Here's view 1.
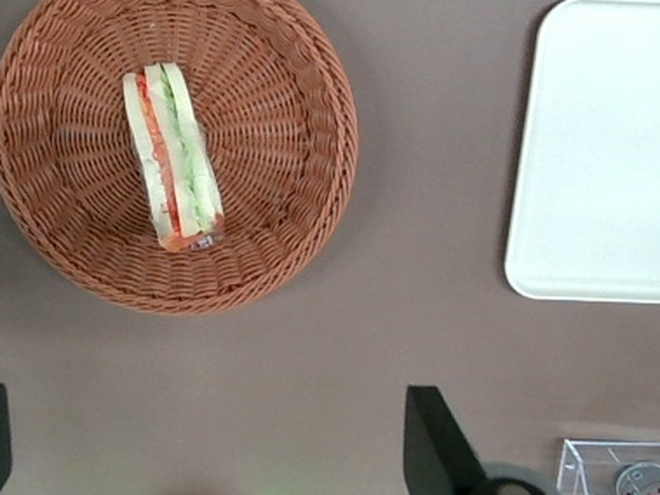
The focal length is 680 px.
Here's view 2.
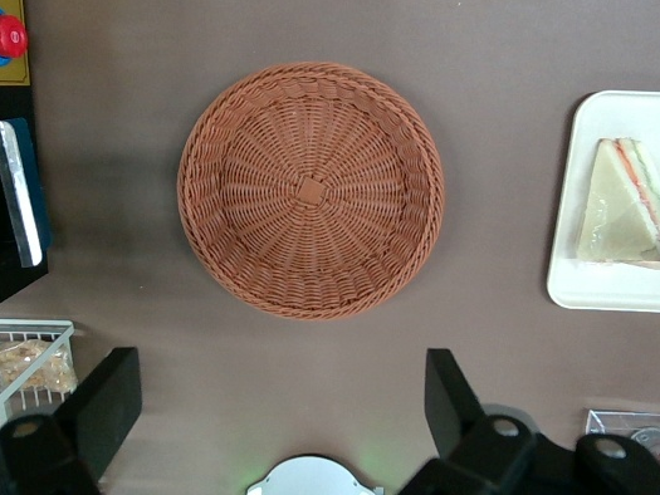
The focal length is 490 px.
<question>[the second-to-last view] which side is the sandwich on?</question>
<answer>left</answer>
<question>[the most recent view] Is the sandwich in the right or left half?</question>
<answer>right</answer>
